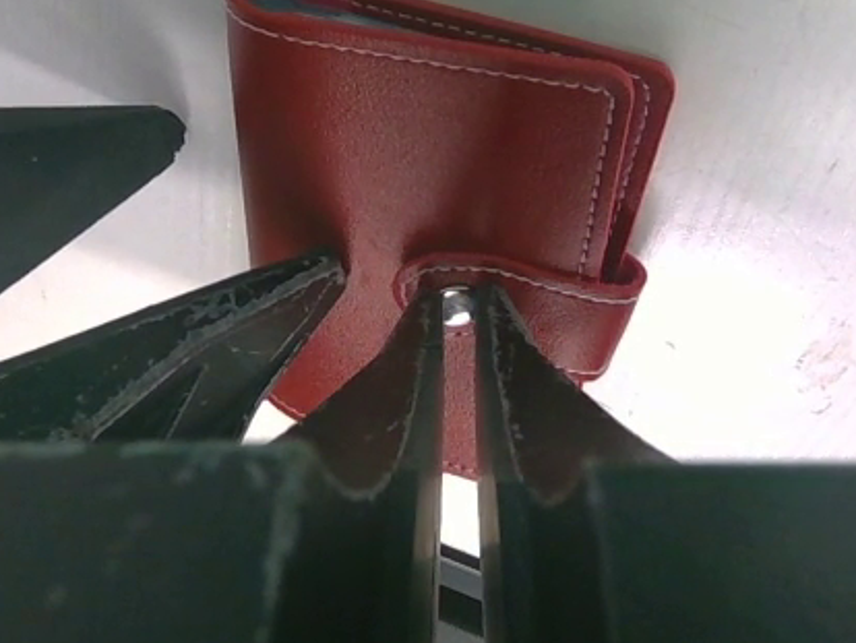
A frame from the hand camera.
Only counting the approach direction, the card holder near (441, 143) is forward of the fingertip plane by 1.4 centimeters.
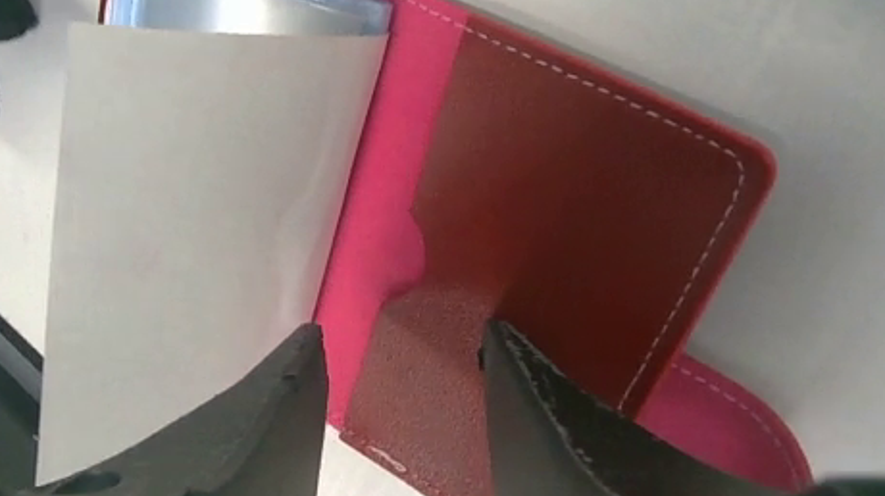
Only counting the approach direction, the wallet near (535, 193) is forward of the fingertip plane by 1.7 centimeters.
